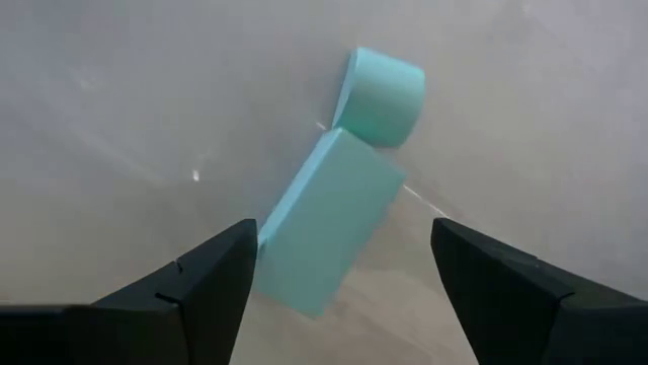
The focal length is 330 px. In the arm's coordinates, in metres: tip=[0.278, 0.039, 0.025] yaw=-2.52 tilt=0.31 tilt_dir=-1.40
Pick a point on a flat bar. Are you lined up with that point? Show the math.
Flat bar: at (324, 228)
Where the gripper would land: (343, 224)
Gap right in the picture ≈ -0.008 m
Gap up in the picture ≈ -0.001 m
Picture right, in the arm's axes = (cos(yaw), sin(yaw)) = (cos(-2.52), sin(-2.52)) = (-0.813, -0.582)
Picture up, in the arm's axes = (-sin(yaw), cos(yaw)) = (0.582, -0.813)
Move = gap right · picture right + gap up · picture up = -0.008 · (-0.813, -0.582) + (-0.001) · (0.582, -0.813) = (0.006, 0.005) m
Goal = tip + move = (0.278, 0.039) + (0.006, 0.005) = (0.284, 0.044) m
Distance to move = √(0.006² + 0.005²) = 0.008 m
Lined up (within 0.02 m)? 0.008 < 0.02, so yes
